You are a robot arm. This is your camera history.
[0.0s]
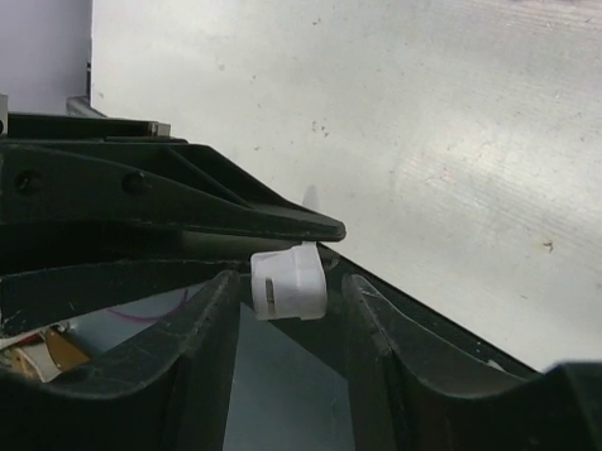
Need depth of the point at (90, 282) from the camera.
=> 0.165 meters
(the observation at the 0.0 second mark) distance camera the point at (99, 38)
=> 0.726 meters
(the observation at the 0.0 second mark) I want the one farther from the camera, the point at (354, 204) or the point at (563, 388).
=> The point at (354, 204)
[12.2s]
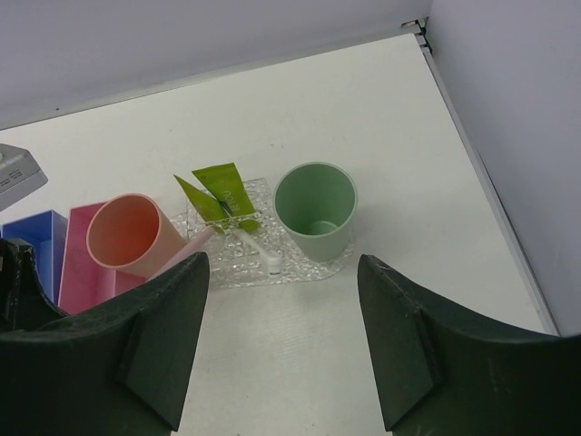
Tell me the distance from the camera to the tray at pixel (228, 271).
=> 0.487 meters
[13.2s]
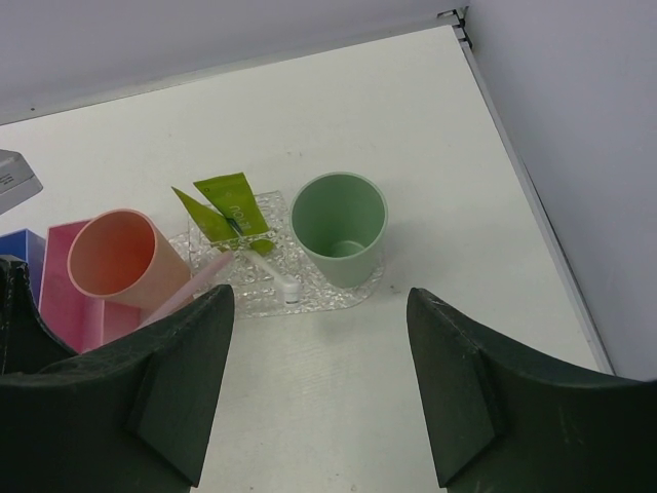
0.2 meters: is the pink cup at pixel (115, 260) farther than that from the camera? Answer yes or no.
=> Yes
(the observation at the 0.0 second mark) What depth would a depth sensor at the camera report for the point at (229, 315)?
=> 0.128 meters
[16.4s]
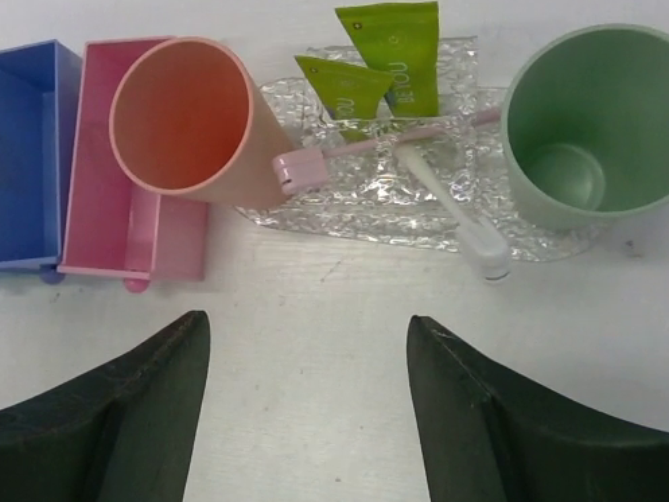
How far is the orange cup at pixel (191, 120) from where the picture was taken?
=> 0.347 meters
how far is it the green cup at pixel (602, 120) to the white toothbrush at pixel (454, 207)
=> 0.118 meters
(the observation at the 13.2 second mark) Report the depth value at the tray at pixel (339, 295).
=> 0.464 meters
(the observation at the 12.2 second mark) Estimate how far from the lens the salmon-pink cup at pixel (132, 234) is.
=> 0.448 meters
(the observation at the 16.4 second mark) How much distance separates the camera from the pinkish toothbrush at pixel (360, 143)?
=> 0.326 meters
